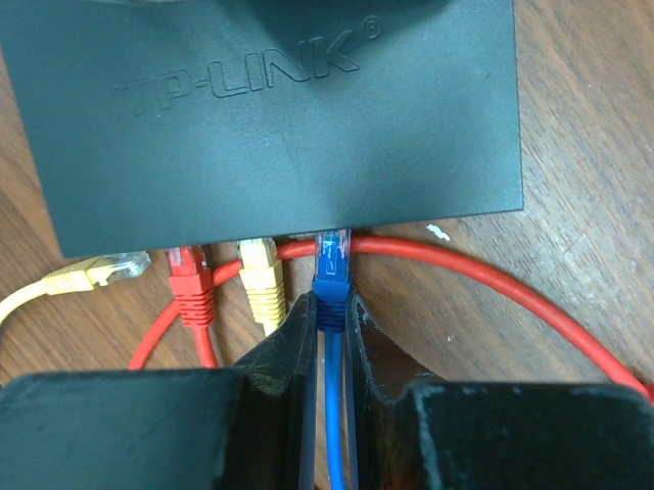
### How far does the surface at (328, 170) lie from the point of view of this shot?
Approx. 12 centimetres.

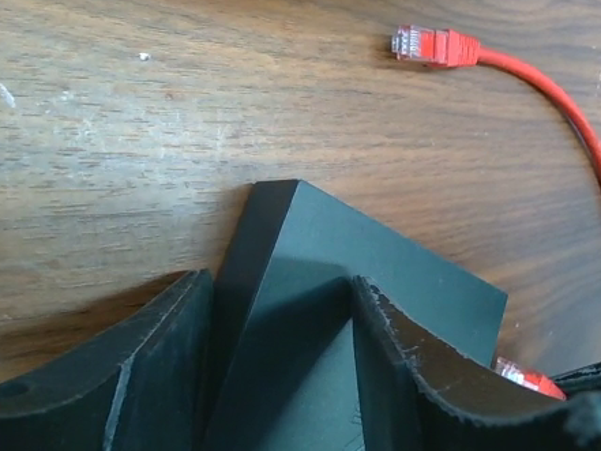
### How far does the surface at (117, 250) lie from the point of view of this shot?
Approx. 14 centimetres.

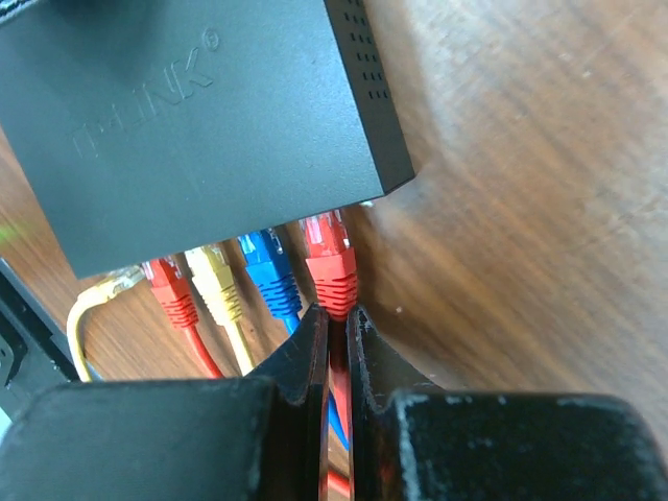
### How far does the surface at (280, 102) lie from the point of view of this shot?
Approx. 10 centimetres.

